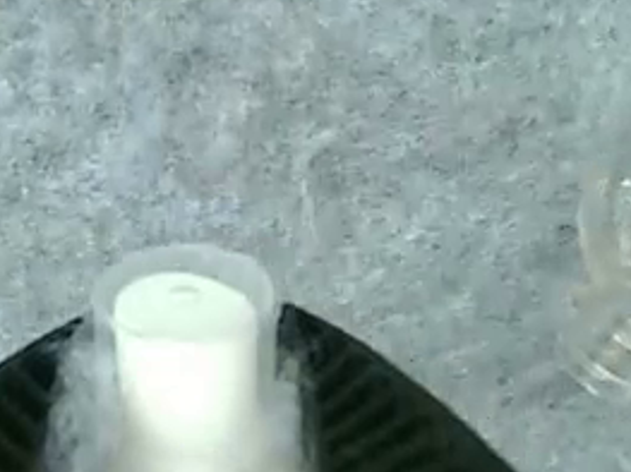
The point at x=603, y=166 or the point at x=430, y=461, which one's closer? The point at x=430, y=461 is closer to the camera.
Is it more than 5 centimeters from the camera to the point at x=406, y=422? Yes.
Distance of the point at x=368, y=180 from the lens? Approximately 18.8 centimeters.
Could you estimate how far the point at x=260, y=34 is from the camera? Around 16.9 centimeters.
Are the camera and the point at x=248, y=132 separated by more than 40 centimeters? No.
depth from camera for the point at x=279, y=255 Looks like 19.5 centimeters.
